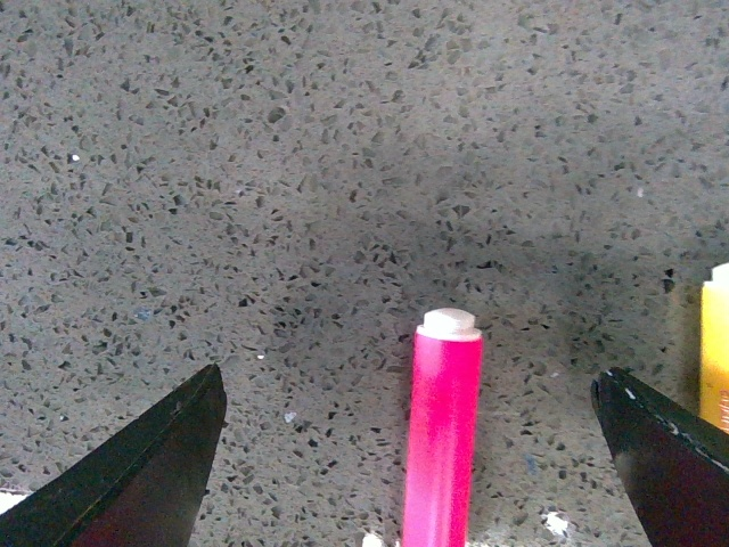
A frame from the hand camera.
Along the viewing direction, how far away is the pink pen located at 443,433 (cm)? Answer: approximately 10.1 cm
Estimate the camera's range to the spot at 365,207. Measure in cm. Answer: approximately 11.2 cm
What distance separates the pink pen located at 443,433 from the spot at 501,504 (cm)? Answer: approximately 3.1 cm
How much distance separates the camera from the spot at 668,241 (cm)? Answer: approximately 10.8 cm
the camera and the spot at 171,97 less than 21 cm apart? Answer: yep
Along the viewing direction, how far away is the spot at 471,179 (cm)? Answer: approximately 11.0 cm
